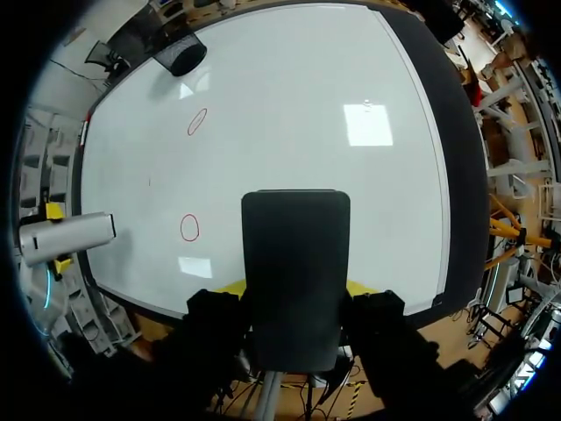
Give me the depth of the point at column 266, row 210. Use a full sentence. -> The point at column 266, row 210 lies at roughly 82 mm from the camera.
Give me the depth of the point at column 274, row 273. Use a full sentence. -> The point at column 274, row 273 lies at roughly 84 mm from the camera.
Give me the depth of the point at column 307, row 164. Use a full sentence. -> The point at column 307, row 164 lies at roughly 211 mm from the camera.
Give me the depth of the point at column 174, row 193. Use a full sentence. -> The point at column 174, row 193 lies at roughly 232 mm from the camera.
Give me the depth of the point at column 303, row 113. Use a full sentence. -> The point at column 303, row 113 lies at roughly 208 mm from the camera.
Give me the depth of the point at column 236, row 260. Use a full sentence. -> The point at column 236, row 260 lies at roughly 227 mm from the camera.
